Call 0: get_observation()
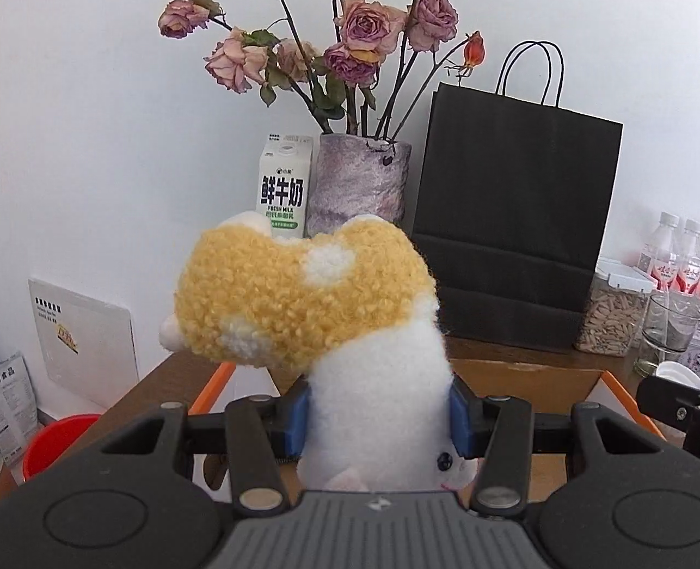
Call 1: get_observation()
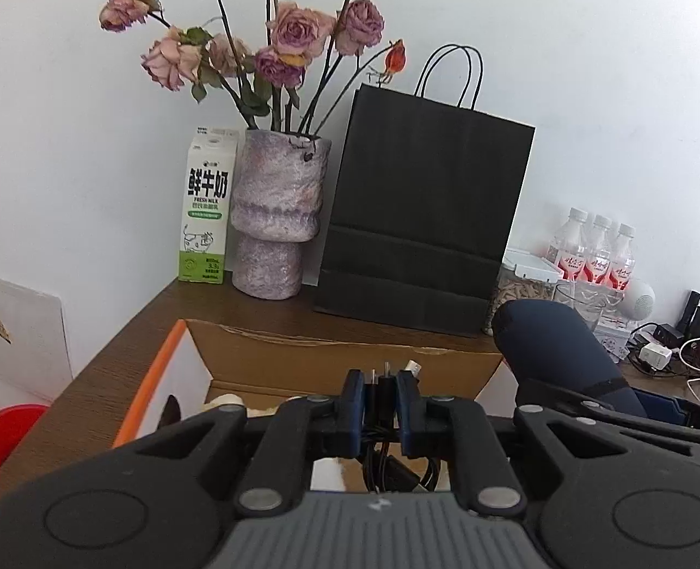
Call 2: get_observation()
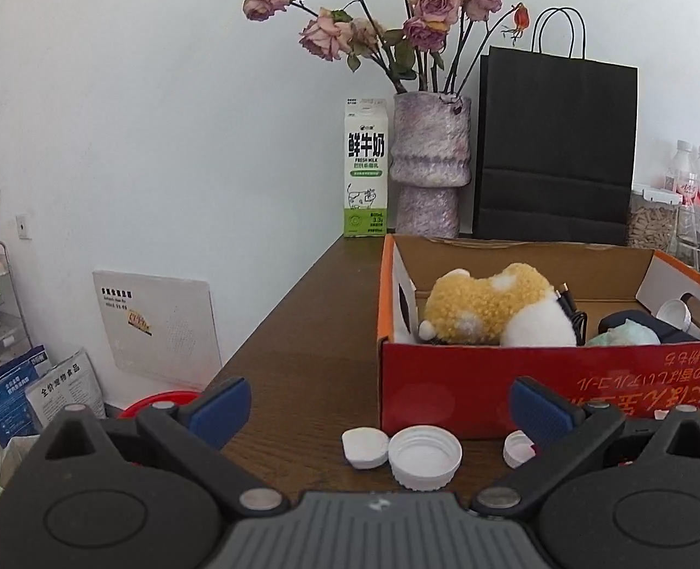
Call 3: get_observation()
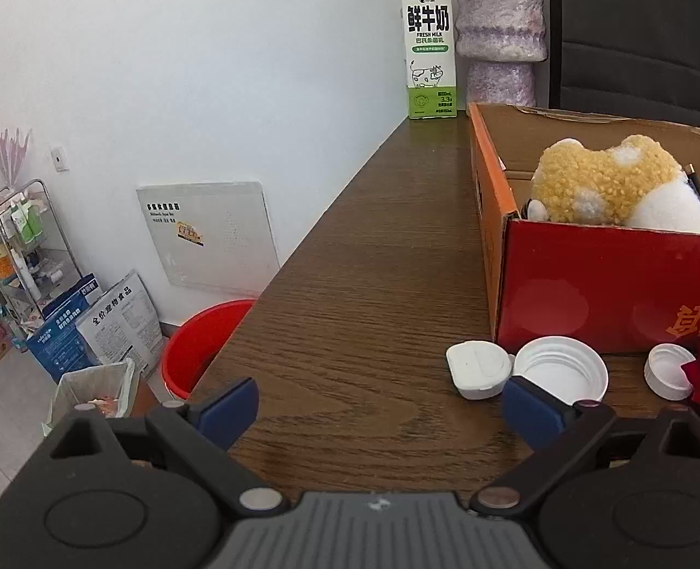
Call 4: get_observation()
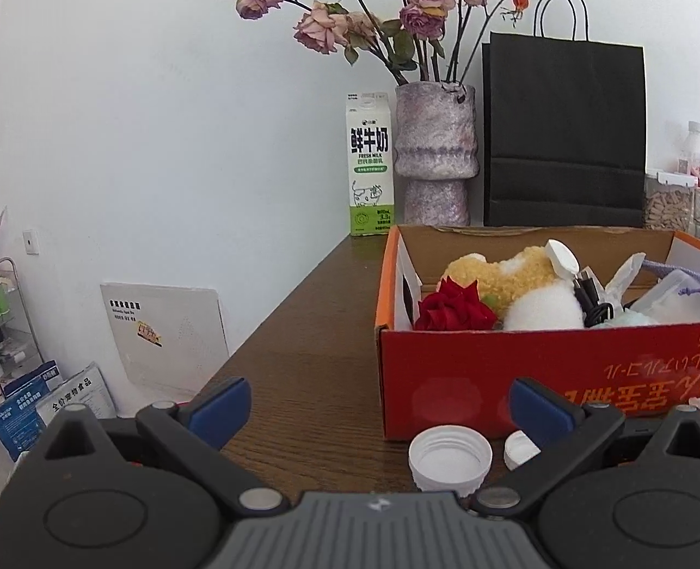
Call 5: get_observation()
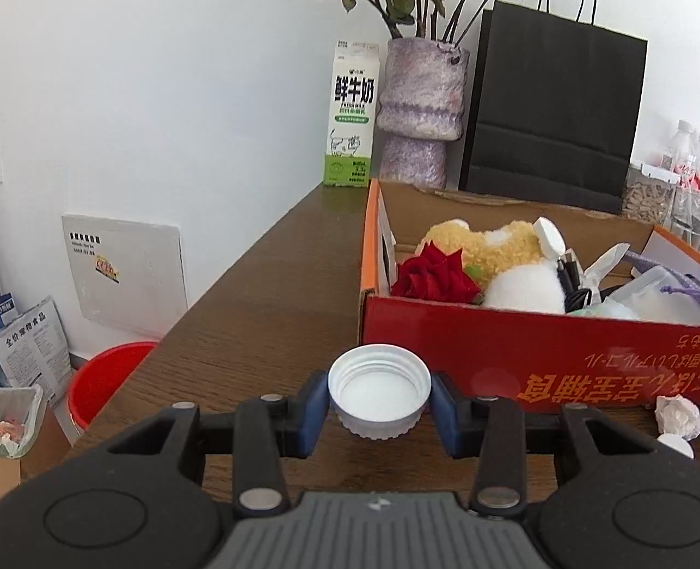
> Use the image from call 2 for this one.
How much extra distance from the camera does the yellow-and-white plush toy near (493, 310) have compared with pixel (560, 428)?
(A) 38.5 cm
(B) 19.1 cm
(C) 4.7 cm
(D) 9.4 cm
B
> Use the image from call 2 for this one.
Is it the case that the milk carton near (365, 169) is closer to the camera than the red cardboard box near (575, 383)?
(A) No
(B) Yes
A
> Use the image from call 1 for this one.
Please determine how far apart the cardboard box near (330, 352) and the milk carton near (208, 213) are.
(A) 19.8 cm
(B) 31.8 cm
B
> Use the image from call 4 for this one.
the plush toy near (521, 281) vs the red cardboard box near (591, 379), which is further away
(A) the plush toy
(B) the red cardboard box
A
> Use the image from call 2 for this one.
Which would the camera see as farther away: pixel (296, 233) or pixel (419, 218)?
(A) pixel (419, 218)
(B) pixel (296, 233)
B
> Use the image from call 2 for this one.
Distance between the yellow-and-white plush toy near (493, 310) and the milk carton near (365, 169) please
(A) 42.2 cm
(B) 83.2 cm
A
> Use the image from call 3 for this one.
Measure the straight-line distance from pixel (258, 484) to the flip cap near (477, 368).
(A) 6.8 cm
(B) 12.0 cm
B
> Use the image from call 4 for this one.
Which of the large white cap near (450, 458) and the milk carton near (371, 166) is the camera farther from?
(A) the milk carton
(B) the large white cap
A
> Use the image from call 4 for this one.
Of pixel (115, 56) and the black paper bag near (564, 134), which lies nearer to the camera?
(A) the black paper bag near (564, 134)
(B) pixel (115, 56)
A
